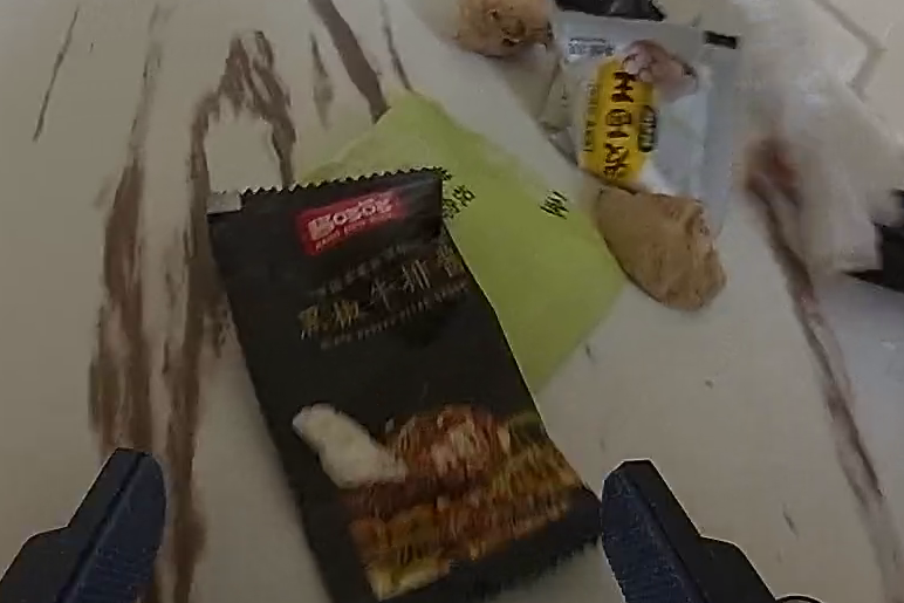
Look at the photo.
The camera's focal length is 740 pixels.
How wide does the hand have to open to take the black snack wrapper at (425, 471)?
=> 5.2 centimetres
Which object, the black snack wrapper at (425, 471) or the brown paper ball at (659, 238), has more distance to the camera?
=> the brown paper ball
